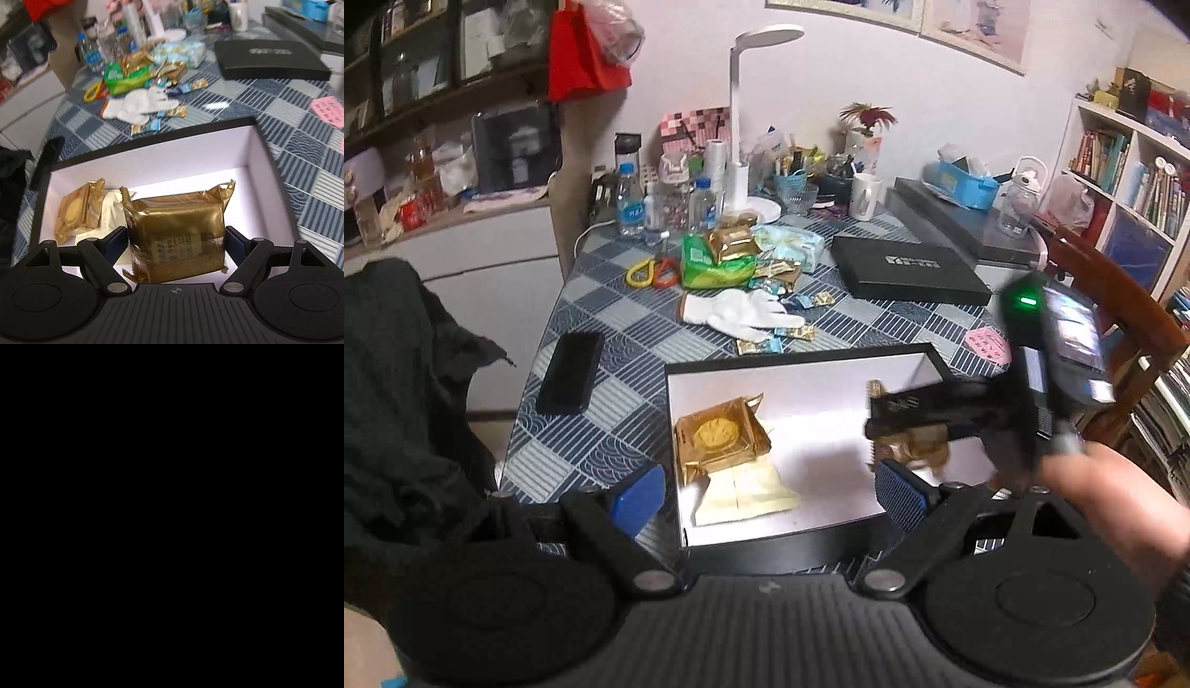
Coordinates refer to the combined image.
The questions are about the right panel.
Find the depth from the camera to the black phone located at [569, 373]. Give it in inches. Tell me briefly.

Estimated at 20.2 inches.

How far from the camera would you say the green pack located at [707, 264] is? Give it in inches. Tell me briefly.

Close to 26.6 inches.

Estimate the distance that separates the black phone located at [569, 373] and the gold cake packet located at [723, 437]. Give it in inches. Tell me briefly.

Close to 11.0 inches.

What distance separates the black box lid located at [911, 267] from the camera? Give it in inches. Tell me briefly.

Approximately 30.4 inches.

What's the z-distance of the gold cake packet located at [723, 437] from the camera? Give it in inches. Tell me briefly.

I'd say 15.1 inches.

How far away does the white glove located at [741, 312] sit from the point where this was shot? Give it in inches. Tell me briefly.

Close to 25.3 inches.

